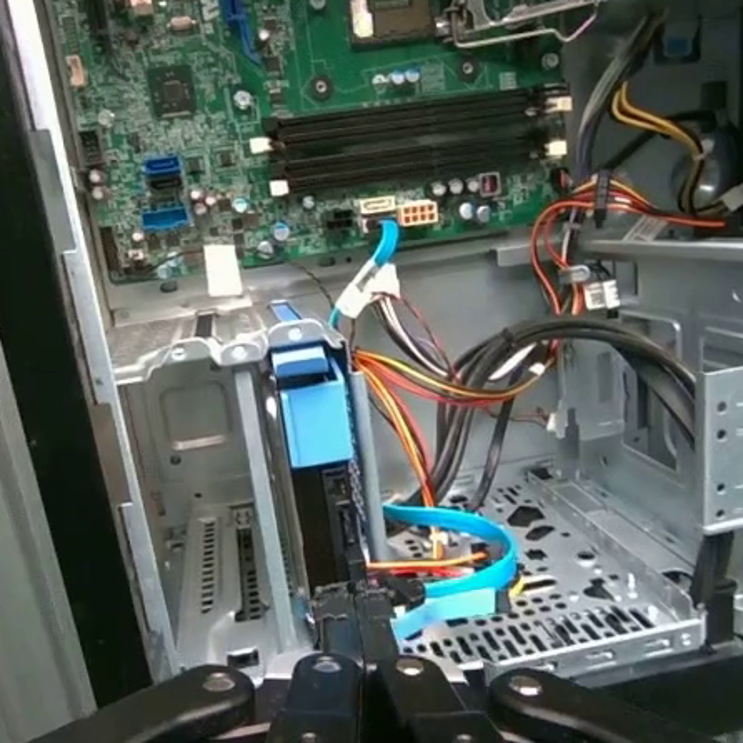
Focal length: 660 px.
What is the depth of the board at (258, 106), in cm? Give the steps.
Physical span: about 24.4 cm
Edge pixels: (78, 130), (557, 68)
Span in the image = sqrt((557 - 78)^2 + (130 - 68)^2) = 483 px
Distance = focal length * physical span / span in the image = 660 * 24.4 / 483 = 33.3 cm
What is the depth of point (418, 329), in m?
0.375
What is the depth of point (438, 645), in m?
0.258
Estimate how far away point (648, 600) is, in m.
0.271
